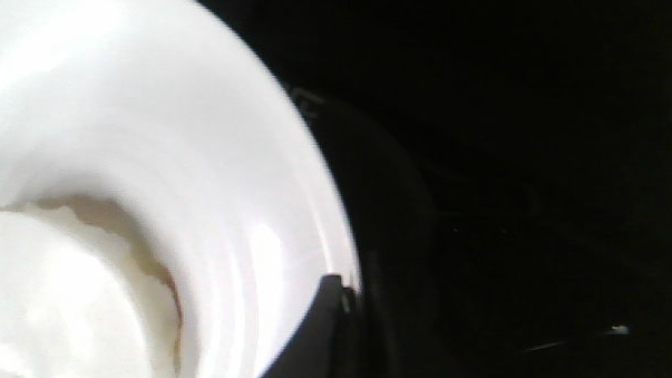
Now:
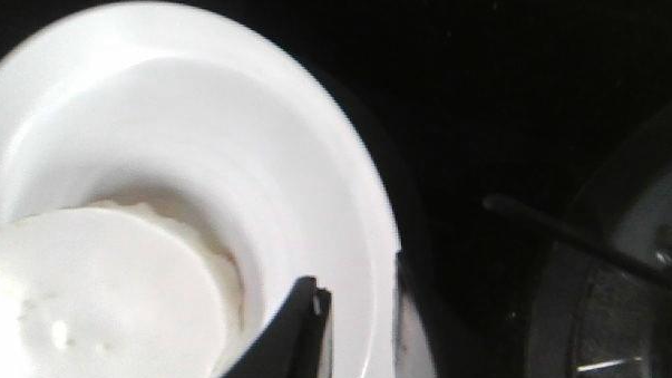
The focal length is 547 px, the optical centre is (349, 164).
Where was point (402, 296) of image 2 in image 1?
on the gripper
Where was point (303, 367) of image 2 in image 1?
on the gripper
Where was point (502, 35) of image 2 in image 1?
out of view
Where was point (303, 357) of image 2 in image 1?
on the gripper
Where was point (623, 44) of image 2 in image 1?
out of view
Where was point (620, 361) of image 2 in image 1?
out of view
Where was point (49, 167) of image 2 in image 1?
out of view
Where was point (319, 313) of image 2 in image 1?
on the gripper
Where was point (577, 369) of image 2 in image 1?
out of view
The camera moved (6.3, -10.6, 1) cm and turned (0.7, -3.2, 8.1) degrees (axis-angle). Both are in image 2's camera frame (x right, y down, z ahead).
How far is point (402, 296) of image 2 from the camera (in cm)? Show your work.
Match in image 1: it moves with the camera, so can't triangulate
Depth ≈ 10.0 cm
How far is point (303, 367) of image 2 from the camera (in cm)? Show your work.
Match in image 1: it moves with the camera, so can't triangulate
Depth ≈ 7.9 cm
